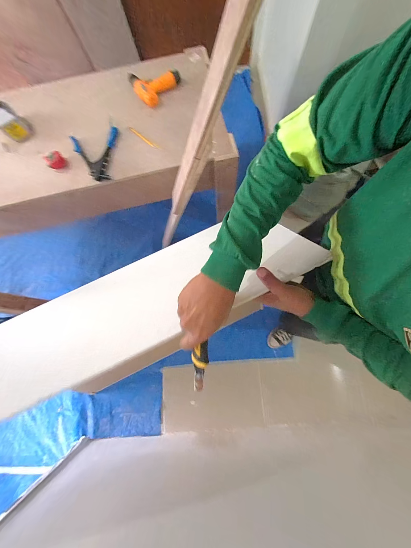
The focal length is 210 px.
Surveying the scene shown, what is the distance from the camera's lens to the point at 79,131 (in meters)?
0.863

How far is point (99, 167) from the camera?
0.818 m

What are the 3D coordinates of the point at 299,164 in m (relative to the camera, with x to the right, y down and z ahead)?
(0.136, -0.159, 0.281)

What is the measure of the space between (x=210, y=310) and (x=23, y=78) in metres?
2.530

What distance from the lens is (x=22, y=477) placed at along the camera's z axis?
1.338 metres

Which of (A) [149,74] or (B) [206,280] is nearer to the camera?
(B) [206,280]

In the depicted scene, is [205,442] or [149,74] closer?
[149,74]

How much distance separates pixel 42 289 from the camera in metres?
1.569

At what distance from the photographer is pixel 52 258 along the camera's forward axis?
159.3 cm

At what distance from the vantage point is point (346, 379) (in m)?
1.434

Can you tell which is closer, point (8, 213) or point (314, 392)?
point (8, 213)

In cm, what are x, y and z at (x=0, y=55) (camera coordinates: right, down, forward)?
(-146.4, -158.0, 144.3)

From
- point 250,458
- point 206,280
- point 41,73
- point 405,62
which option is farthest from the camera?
point 41,73

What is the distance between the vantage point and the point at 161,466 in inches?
42.87

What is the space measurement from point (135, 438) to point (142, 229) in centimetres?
120.4

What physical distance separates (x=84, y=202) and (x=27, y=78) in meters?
1.659

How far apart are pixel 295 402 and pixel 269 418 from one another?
21.8 centimetres

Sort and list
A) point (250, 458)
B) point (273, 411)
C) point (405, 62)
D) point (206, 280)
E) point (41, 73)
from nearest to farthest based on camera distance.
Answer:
point (405, 62) → point (206, 280) → point (250, 458) → point (273, 411) → point (41, 73)

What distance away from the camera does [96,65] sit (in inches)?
62.58

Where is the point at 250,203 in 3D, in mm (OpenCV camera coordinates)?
(71, -113, 313)

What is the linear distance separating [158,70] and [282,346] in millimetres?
1655

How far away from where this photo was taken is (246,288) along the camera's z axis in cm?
42.9

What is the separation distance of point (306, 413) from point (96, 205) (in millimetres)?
1771
